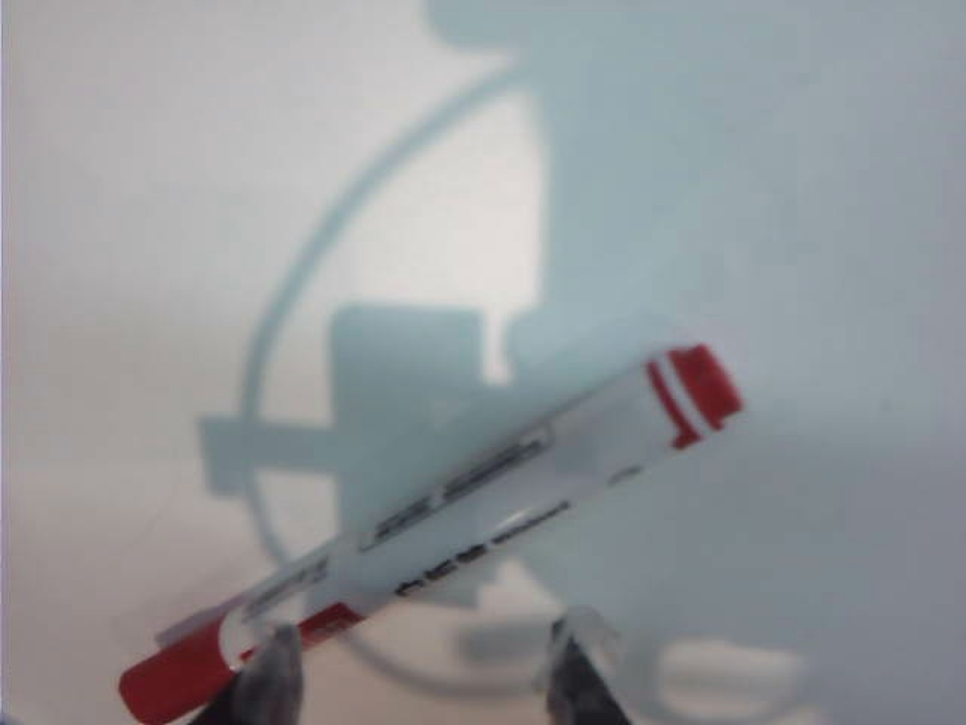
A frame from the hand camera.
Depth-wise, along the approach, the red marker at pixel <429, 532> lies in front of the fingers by 1 inch.
